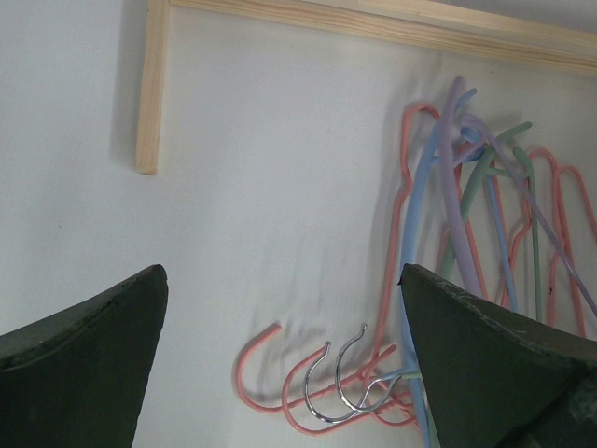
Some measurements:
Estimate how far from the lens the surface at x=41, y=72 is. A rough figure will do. roughly 276 millimetres
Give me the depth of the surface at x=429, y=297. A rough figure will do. roughly 121 millimetres
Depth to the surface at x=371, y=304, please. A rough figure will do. roughly 319 millimetres
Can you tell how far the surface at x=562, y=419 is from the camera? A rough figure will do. roughly 64 millimetres
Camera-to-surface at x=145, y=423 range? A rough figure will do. roughly 268 millimetres
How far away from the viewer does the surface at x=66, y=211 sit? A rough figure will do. roughly 270 millimetres
